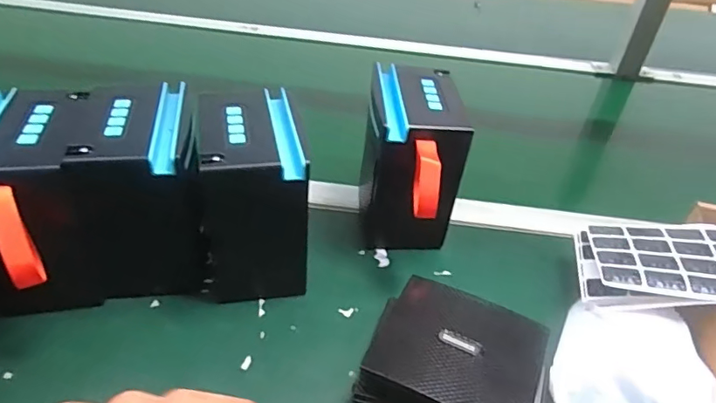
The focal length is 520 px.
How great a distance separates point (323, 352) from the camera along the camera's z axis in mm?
411

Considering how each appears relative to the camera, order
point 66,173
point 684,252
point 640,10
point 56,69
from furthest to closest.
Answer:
1. point 56,69
2. point 640,10
3. point 684,252
4. point 66,173

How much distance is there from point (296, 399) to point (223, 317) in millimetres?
97

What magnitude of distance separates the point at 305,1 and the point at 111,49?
0.975 metres

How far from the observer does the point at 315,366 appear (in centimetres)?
40.1

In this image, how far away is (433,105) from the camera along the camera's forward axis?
1.460 feet

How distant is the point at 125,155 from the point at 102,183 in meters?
0.044

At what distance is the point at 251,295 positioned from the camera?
1.462 feet

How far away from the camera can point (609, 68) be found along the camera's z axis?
0.902 m

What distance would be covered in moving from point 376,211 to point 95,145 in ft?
0.824

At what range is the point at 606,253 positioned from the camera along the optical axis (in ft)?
1.400

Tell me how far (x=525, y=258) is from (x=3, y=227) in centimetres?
43.5

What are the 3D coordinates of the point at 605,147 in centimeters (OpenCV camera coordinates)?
(46.7, -10.1, 97.4)

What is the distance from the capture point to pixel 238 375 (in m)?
0.386

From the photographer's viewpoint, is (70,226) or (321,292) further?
(321,292)

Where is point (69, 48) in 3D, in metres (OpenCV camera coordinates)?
(-0.923, -0.490, 1.650)

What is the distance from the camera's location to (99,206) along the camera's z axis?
0.397 meters

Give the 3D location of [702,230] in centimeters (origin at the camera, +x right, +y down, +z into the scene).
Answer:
(29.9, 2.5, 44.8)

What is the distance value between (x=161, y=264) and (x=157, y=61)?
153.4 cm

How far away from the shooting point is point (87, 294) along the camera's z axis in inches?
16.46

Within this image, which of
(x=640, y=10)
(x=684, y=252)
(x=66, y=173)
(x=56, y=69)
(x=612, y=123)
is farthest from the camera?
(x=56, y=69)

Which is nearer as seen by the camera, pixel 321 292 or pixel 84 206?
pixel 84 206
